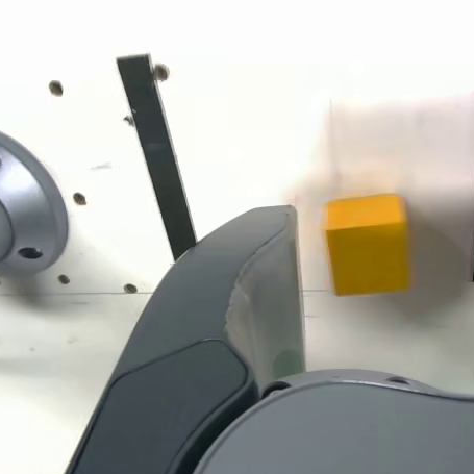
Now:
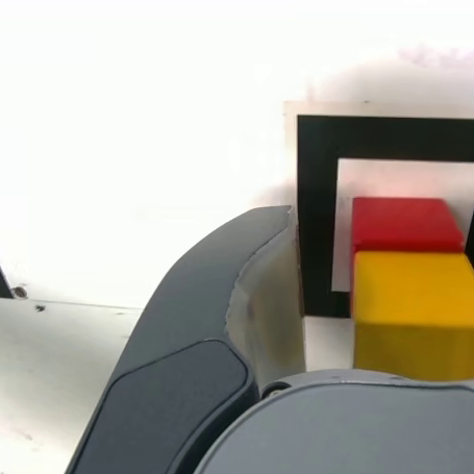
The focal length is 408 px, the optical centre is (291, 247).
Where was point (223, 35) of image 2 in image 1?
[431, 42]
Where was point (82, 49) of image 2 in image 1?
[309, 65]
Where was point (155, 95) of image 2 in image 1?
[366, 97]
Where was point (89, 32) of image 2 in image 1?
[316, 51]
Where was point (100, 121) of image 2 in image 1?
[314, 123]
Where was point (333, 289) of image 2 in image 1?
out of view
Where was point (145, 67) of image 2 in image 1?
[360, 74]
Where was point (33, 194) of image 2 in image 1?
[244, 192]
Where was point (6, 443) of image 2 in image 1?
hidden
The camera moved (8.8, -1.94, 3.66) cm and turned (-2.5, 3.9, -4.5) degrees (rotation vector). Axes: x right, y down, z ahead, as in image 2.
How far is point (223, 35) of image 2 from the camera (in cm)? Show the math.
Match in image 1: (431, 42)
Lens distortion: small
With the camera's turn undone = (431, 42) rotated by (2.5, -3.9, 4.5) degrees = (420, 35)
Parallax in x = 420 − 223 = 197 px
Pixels from centre = 420 − 291 = 129 px
Depth = (focal length × move right − pixels from centre × move ahead) ÷ parallax = (408 × 8.8 − 129 × 3.66) ÷ 197 = (3590.4 − 472.14) ÷ 197 = 3118.26 ÷ 197 = 15.8 cm
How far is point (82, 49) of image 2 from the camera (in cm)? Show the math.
Match in image 1: (309, 65)
Lens distortion: small
With the camera's turn undone = (309, 65) rotated by (2.5, -3.9, 4.5) degrees = (297, 45)
Parallax in x = 297 − 82 = 215 px
Pixels from centre = 297 − 291 = 6 px
Depth = (focal length × move right − pixels from centre × move ahead) ÷ parallax = (408 × 8.8 − 6 × 3.66) ÷ 215 = (3590.4 − 21.96) ÷ 215 = 3568.44 ÷ 215 = 16.6 cm
